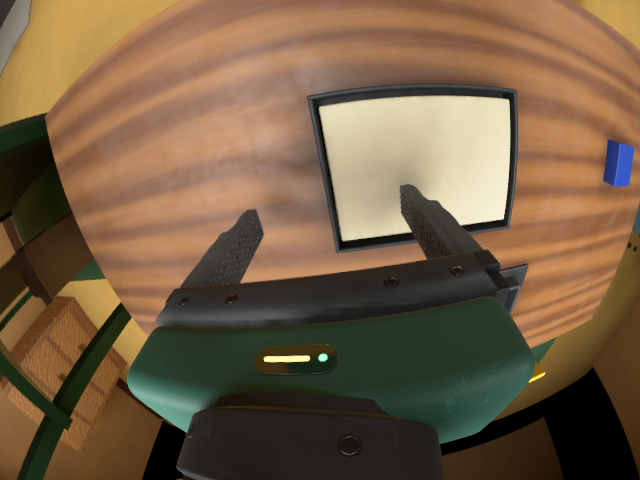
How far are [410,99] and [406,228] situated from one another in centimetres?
10.9

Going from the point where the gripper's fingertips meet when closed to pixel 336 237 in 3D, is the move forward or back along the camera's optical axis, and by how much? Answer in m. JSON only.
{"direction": "forward", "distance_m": 0.026}

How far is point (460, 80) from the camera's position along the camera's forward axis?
15.7 cm

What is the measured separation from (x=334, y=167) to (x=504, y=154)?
0.154 m

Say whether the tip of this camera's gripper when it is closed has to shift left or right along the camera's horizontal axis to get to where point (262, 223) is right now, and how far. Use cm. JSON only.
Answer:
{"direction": "left", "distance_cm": 6.3}

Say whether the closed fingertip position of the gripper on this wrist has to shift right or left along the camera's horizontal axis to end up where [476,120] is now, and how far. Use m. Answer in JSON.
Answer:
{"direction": "right", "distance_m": 0.121}

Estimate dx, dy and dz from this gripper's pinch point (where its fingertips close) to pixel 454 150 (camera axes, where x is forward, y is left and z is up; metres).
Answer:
(-0.015, -0.103, 0.050)

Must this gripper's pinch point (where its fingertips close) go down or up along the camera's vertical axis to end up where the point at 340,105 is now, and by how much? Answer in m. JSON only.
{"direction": "up", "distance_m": 0.076}

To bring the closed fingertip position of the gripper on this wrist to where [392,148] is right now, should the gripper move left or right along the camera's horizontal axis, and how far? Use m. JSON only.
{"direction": "right", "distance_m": 0.049}

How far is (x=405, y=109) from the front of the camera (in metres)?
0.158

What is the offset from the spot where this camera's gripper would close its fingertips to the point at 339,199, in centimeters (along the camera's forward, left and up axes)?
(1.3, -0.9, 1.1)

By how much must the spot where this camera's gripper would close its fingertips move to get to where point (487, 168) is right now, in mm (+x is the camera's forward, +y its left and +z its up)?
(-11, -139, 40)

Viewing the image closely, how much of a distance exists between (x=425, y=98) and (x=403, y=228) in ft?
0.365

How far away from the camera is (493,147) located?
163 millimetres

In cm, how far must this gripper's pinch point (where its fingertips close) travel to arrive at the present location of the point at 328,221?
4.8

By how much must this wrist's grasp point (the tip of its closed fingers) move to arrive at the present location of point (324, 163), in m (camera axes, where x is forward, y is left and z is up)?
(-0.004, 0.003, 0.036)

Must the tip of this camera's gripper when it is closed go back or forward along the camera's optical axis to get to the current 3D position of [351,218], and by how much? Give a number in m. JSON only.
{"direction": "forward", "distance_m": 0.021}

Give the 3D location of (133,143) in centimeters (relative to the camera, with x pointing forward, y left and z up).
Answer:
(19.6, 20.0, 10.4)

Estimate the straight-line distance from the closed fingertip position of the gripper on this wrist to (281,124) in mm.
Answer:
85

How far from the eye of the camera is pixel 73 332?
143.1cm
